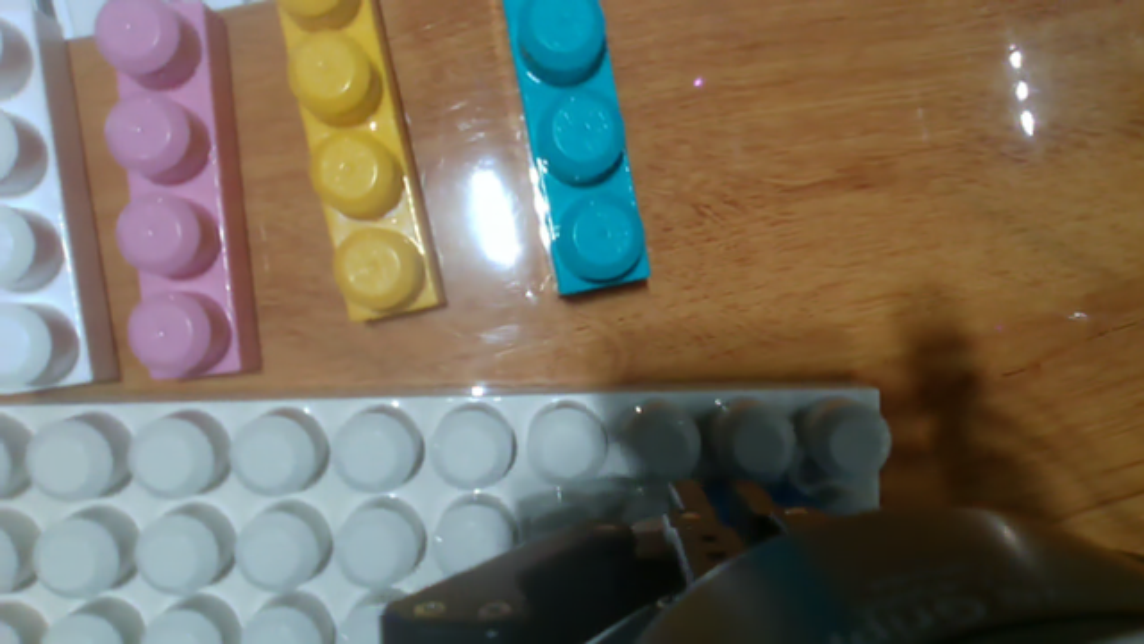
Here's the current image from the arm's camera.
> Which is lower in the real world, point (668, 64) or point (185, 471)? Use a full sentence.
Of point (668, 64) and point (185, 471), point (668, 64) is lower.
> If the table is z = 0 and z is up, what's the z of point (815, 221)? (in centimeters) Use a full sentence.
Measured up from the table, point (815, 221) is at 0.0 cm.
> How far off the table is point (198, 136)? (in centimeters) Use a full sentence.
Relative to the table, the height of point (198, 136) is 2.6 cm.
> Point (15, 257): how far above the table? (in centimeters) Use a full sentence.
Measured up from the table, point (15, 257) is at 3.6 cm.
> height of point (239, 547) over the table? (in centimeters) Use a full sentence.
Point (239, 547) is 3.5 cm above the table.
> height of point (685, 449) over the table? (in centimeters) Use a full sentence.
Measured up from the table, point (685, 449) is at 3.5 cm.
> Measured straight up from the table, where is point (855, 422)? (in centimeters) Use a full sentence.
Point (855, 422) is 4.1 cm above the table.
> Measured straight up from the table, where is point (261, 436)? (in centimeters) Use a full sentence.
Point (261, 436) is 3.8 cm above the table.
